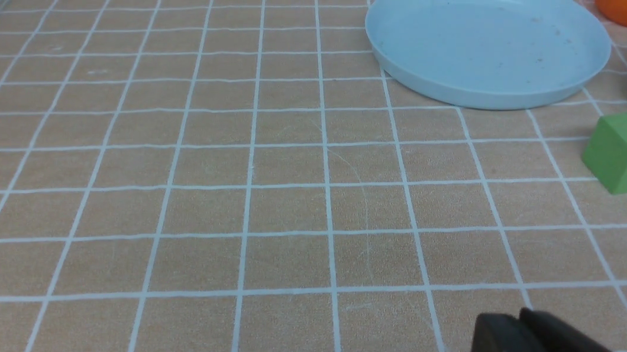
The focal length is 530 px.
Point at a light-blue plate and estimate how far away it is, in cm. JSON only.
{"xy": [488, 54], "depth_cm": 44.1}
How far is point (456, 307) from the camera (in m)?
0.263
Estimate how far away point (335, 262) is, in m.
0.283
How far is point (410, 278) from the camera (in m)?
0.276
